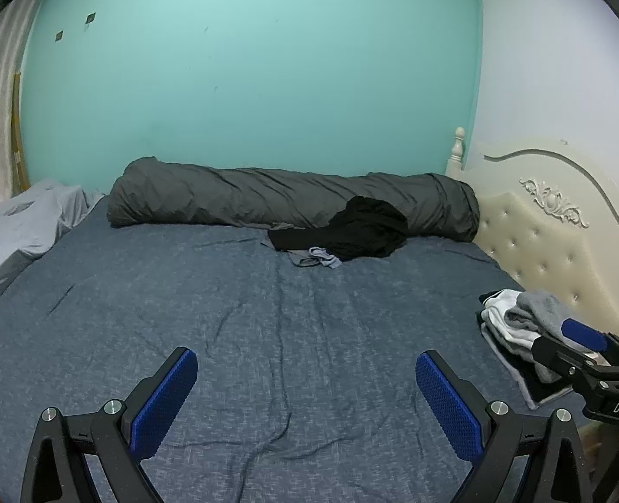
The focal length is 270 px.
Report the depth value at pixel (103, 143). [cm] Tell me briefly.
Depth: 105.3 centimeters.
Given pixel (295, 184) and pixel (83, 288), return the one closer to the camera. Tell me briefly.
Pretty sure it's pixel (83, 288).
Say how far pixel (103, 143) is from pixel (459, 122). [cm] Tell me briefly.
They're about 198.8 centimeters apart.
Am I right that pixel (512, 358) is closer to the camera than pixel (459, 122), or not?
Yes
How much is the distance from pixel (404, 75) to pixel (83, 288)? [cm] Tell me briefly.
Approximately 165.8 centimeters.
Camera distance of pixel (404, 75)? [cm] Tell me briefly.
Close to 111.4 centimeters.
